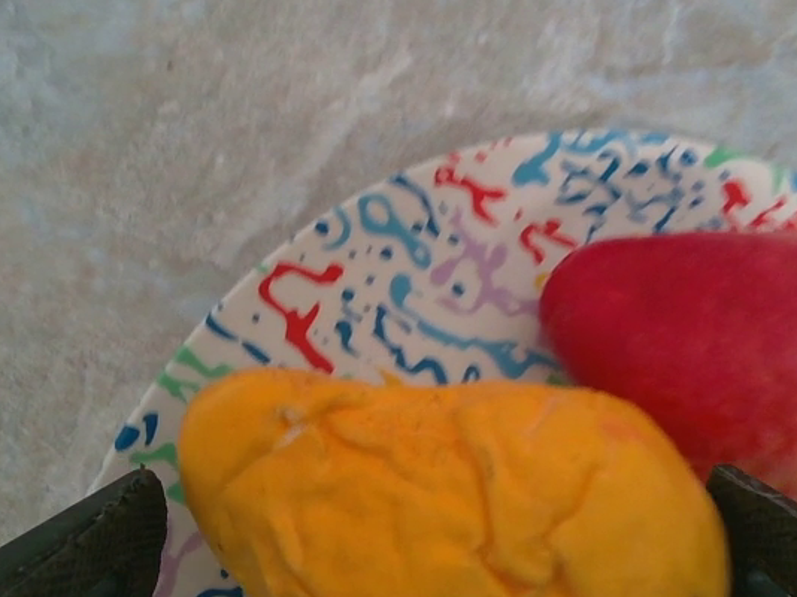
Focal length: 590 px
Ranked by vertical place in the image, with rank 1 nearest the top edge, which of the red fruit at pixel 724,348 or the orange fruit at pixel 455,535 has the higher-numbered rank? The orange fruit
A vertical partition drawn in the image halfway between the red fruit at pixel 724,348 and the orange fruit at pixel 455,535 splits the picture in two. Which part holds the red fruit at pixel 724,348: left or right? Right
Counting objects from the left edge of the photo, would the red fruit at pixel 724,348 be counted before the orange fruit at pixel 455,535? No
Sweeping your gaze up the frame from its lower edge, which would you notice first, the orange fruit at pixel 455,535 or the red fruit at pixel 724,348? The orange fruit
